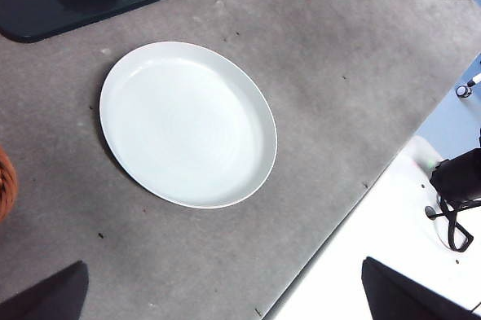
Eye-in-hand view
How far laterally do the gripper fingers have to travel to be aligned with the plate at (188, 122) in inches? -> Left: 1.6 inches.
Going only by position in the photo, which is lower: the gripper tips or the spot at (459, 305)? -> The spot at (459, 305).
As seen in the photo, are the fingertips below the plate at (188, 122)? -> Yes.
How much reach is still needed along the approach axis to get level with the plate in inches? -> 11.0 inches.
